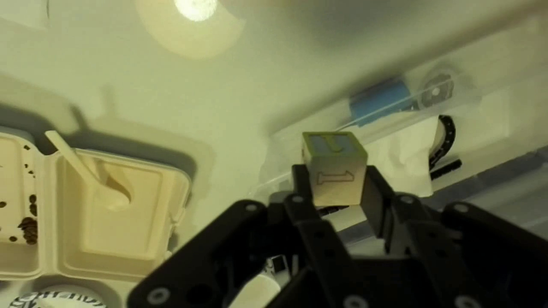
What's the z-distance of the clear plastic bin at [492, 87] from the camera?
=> about 36.8cm
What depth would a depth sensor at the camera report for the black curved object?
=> about 37.7cm
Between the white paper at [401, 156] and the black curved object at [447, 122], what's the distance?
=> about 6.6cm
